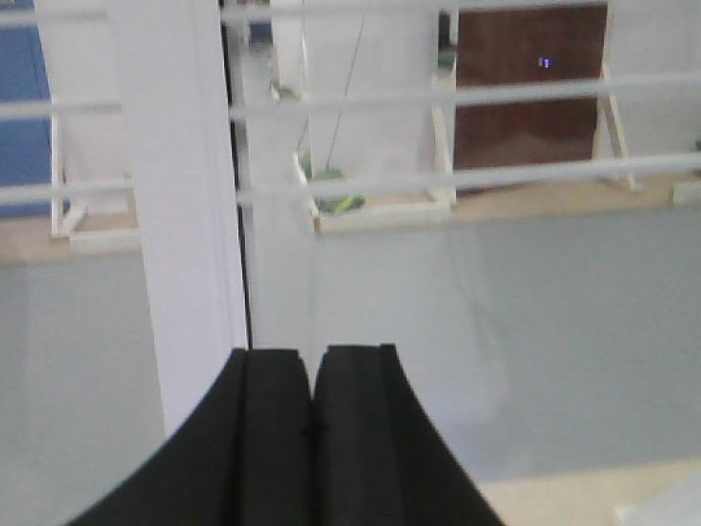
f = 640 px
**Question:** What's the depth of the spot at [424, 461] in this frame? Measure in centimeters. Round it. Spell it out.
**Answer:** nine centimetres

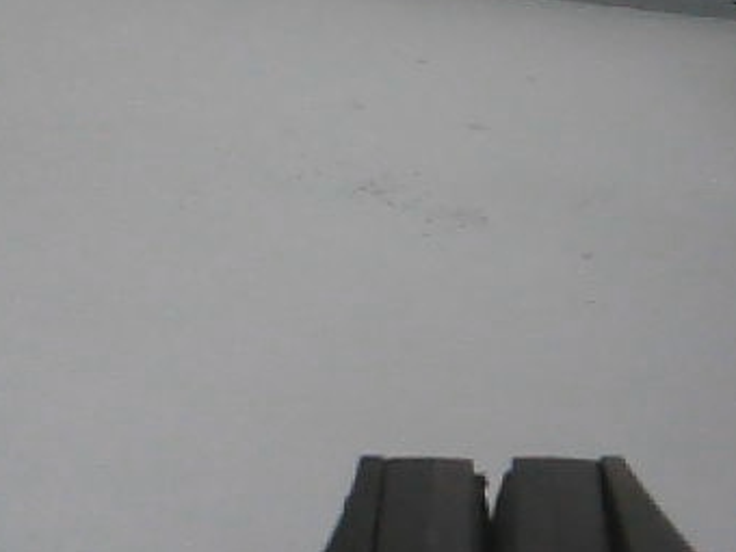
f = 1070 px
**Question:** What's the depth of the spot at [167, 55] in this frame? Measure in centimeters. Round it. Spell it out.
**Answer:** three hundred thirty-one centimetres

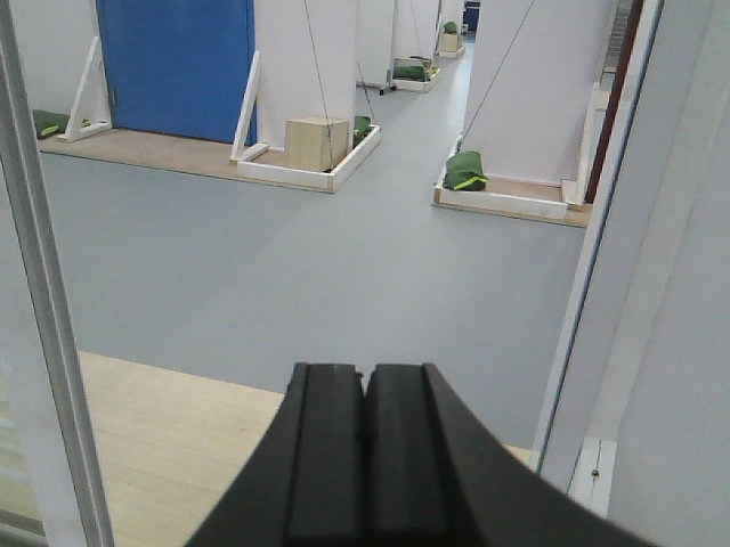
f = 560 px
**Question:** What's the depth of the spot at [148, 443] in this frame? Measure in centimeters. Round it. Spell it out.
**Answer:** one hundred twenty-nine centimetres

